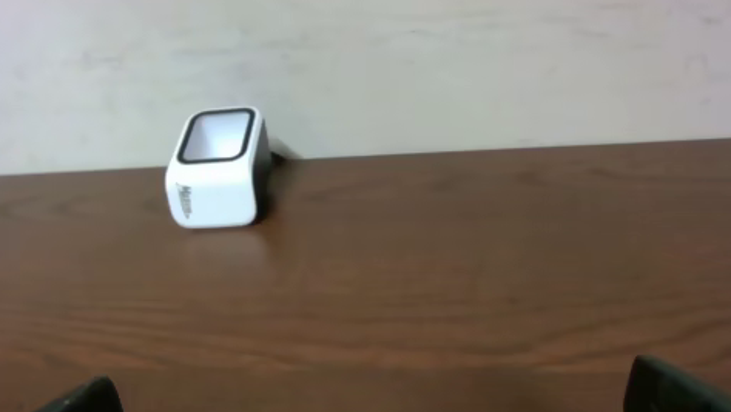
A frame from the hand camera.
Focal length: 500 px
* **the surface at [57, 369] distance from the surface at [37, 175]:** 434 mm
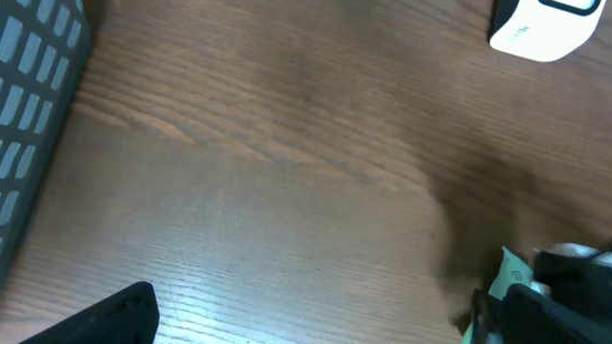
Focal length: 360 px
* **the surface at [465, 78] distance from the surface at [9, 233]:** 452 mm
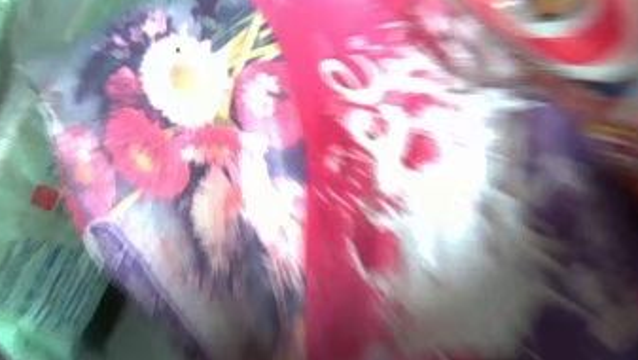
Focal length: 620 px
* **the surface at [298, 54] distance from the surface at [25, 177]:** 75 mm
